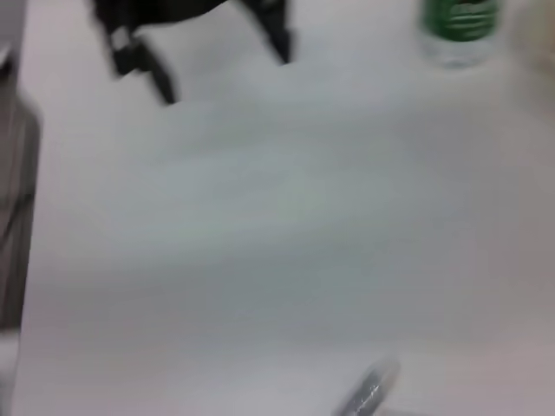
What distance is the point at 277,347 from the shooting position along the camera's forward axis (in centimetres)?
31.5

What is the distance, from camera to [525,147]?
1.198 feet

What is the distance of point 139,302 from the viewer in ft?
1.11

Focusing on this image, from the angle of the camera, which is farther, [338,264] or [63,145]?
[63,145]

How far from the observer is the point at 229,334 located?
322 millimetres

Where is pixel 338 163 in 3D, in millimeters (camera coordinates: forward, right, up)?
(377, 40, 33)

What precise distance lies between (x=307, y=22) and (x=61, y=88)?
0.710 feet

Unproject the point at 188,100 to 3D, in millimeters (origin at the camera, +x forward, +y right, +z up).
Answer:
(424, -76, 88)

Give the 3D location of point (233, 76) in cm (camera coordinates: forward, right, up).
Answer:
(43.3, -4.1, 10.9)

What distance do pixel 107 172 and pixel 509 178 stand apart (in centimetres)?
28.6

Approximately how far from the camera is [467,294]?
31.9 cm

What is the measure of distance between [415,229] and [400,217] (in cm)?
1.3

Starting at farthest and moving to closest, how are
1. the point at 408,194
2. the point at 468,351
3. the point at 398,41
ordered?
1. the point at 398,41
2. the point at 408,194
3. the point at 468,351

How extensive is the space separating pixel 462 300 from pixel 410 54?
0.680 feet

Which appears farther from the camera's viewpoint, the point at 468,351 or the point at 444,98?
the point at 444,98

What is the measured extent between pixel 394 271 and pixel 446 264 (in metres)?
0.03

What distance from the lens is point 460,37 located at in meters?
0.38

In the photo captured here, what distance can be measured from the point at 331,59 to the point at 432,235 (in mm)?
175

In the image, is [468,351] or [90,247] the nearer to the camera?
[468,351]

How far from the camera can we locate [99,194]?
0.39 meters

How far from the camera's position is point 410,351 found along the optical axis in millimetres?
305

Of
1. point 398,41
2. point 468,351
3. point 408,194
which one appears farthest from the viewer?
point 398,41

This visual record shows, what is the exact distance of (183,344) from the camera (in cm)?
32.2
